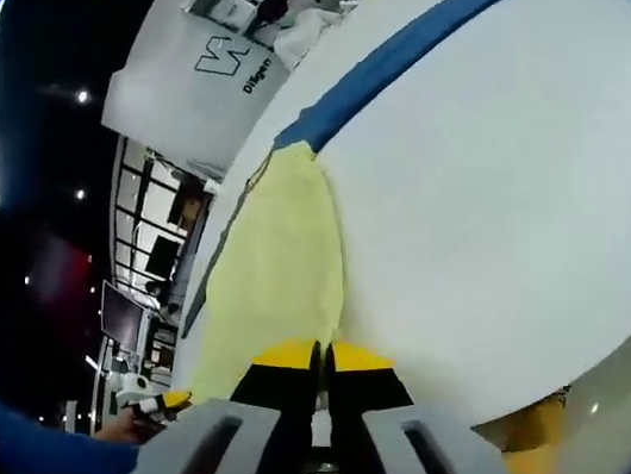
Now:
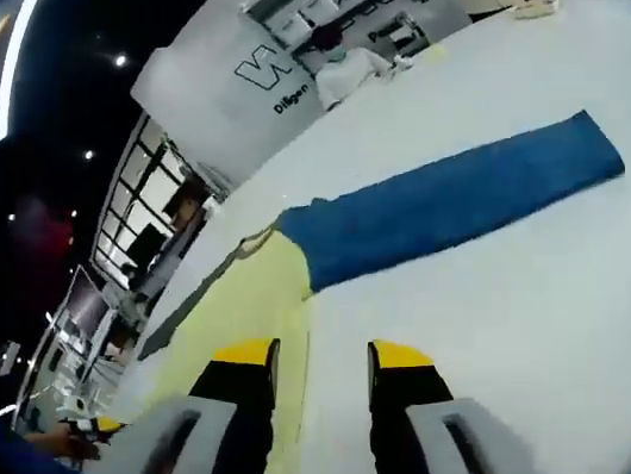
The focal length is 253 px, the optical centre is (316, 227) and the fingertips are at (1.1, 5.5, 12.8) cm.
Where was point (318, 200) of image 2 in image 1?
[305, 110]
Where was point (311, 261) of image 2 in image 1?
[309, 139]
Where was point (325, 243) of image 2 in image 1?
[317, 123]
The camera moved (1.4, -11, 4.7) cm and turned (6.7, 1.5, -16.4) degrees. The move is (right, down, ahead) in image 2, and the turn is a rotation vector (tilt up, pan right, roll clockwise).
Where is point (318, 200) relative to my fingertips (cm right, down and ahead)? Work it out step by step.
Match in image 1: (305, 110)
Lens distortion: too large to triangulate
Depth ≈ 38.0 cm
Right of the camera = (x - centre x) × depth / focal length = (318 - 316) × 38.0 / 253 = 0.3 cm
Down from the camera = (y - centre y) × depth / focal length = (200 - 227) × 38.0 / 253 = -4.1 cm
Offset = (right, down, depth) - fingertips = (0.3, -4.1, 38.0) - (1.1, 5.5, 12.8) = (-0.8, -9.6, 25.2) cm
Between the fingers? no
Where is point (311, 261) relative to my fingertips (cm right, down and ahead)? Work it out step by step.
Match in image 1: (309, 139)
Lens distortion: small
Without the rotation = (309, 139) rotated by (-6.7, -1.5, 16.4) degrees = (323, 171)
Shift in y = 171 - 261 = -90 px
Pixels from centre = 171 - 227 = -56 px
Depth = (focal length × move down - pixels from centre × move ahead) / shift = (253 × (-11) - (-56) × 4.7) / (-90) = (-2783 - (-263.2)) / (-90) = -2519.8 / (-90) = 28.0 cm
Right of the camera = (x - centre x) × depth / focal length = (311 - 316) × 28.0 / 253 = -0.6 cm
Down from the camera = (y - centre y) × depth / focal length = (261 - 227) × 28.0 / 253 = 3.8 cm
Offset = (right, down, depth) - fingertips = (-0.6, 3.8, 28.0) - (1.1, 5.5, 12.8) = (-1.7, -1.7, 15.2) cm
Between the fingers? no
